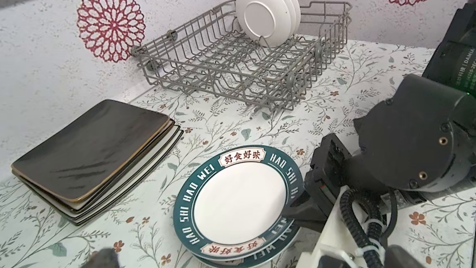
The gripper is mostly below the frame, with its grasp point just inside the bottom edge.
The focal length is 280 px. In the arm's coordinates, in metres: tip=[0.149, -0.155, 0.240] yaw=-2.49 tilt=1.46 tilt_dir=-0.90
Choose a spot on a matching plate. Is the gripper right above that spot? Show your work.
Matching plate: pixel (246, 256)
Where the gripper would land: below the picture
Offset right in the picture ≈ -0.043 m
Offset up in the picture ≈ 0.131 m
Picture right, in the arm's axes = (cos(yaw), sin(yaw)) = (cos(-2.49), sin(-2.49)) = (-0.795, -0.606)
Picture up, in the arm's axes = (-sin(yaw), cos(yaw)) = (0.606, -0.795)
Move = offset right · picture right + offset up · picture up = -0.043 · (-0.795, -0.606) + 0.131 · (0.606, -0.795) = (0.114, -0.078) m
Goal = tip + move = (0.149, -0.155) + (0.114, -0.078) = (0.263, -0.233) m
Distance to move = √(0.114² + (-0.078)²) = 0.138 m
Lined up (within 0.02 m)? 0.138 ≥ 0.02, so no
